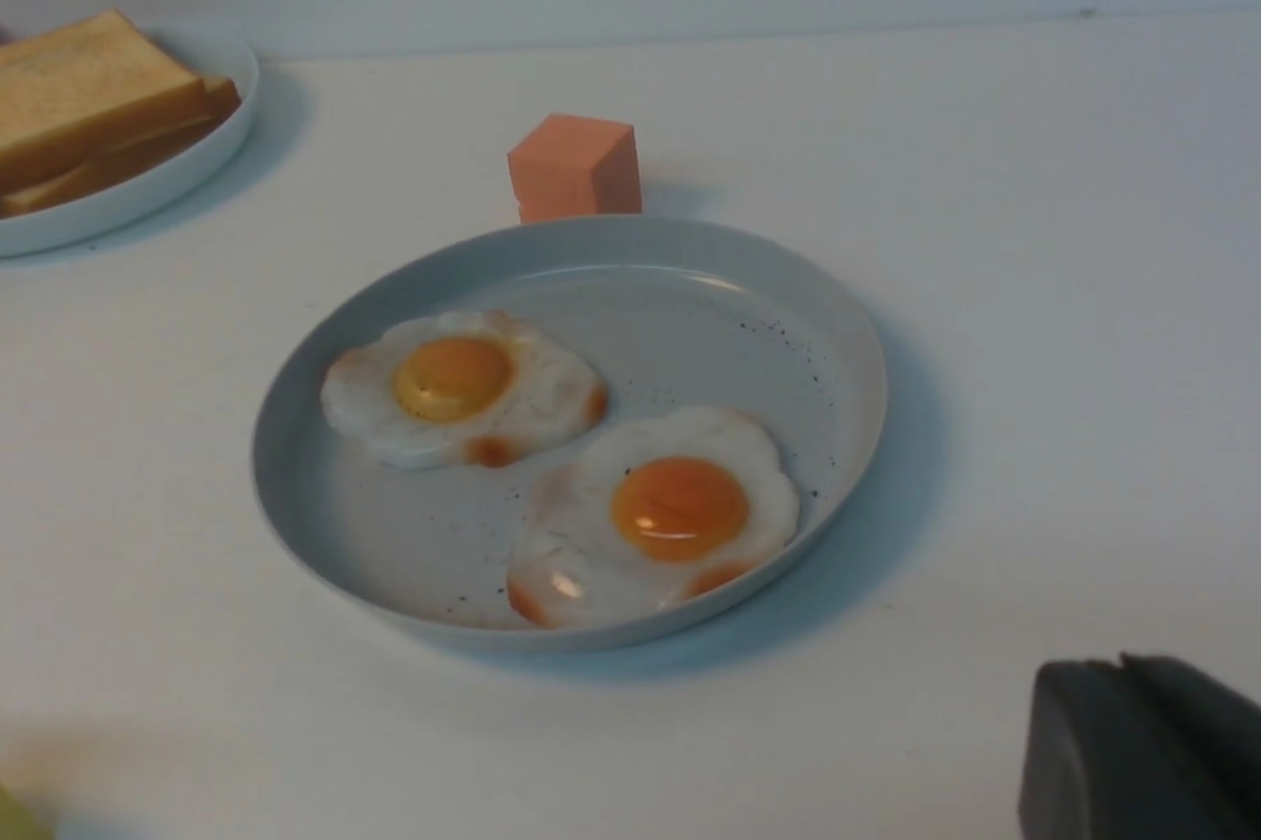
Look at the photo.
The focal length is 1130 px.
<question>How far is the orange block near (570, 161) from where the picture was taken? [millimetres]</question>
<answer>It's 400 mm away.</answer>
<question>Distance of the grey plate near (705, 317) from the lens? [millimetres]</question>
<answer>Maybe 379 mm.</answer>
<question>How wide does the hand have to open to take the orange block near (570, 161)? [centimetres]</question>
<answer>Something like 4.7 cm.</answer>
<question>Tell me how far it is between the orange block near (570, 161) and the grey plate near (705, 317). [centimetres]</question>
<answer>It comes to 7.7 cm.</answer>
